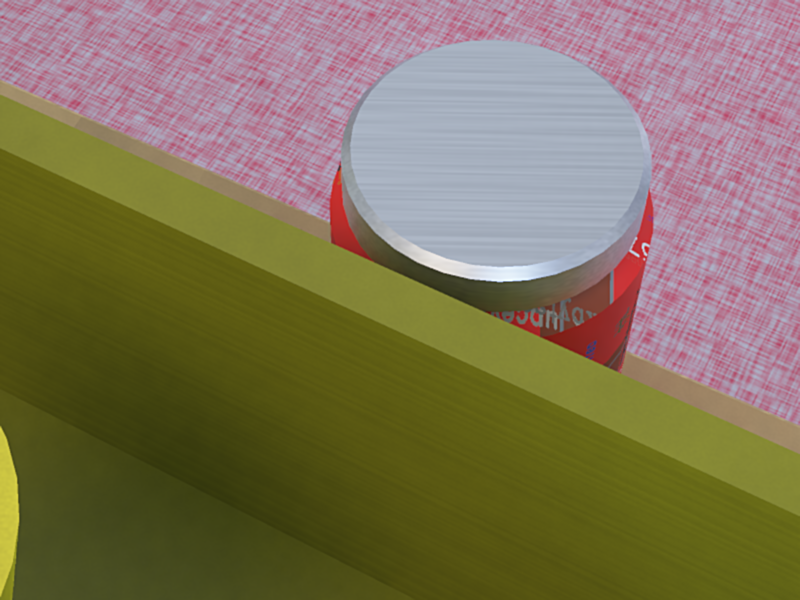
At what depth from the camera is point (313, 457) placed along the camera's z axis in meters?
0.38

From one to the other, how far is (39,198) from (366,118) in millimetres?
71

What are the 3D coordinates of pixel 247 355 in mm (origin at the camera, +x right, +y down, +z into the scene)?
(-33, 12, 360)

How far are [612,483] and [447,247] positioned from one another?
0.06m

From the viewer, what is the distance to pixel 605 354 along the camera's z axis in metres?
0.37

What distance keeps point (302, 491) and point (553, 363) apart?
0.342ft

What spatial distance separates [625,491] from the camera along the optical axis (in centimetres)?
32.3

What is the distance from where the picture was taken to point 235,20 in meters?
1.69

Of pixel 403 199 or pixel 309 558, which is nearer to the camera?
pixel 403 199

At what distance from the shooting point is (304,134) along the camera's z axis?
1603mm

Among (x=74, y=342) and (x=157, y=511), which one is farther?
(x=157, y=511)

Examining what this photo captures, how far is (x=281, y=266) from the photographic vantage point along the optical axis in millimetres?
328

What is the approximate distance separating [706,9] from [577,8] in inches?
5.20

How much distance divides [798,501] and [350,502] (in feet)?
0.41

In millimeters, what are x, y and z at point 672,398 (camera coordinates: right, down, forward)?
(51, 18, 312)

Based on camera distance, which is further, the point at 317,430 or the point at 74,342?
the point at 74,342

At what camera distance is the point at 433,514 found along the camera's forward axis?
37.3 cm

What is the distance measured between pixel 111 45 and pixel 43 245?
4.385ft

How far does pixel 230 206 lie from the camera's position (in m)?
0.34

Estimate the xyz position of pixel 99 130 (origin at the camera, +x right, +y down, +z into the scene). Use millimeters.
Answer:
(-91, -51, 504)

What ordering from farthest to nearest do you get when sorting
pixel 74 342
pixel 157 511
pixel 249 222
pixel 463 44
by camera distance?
pixel 157 511 → pixel 74 342 → pixel 463 44 → pixel 249 222

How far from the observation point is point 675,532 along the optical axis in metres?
0.33

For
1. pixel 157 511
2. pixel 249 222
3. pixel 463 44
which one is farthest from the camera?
pixel 157 511
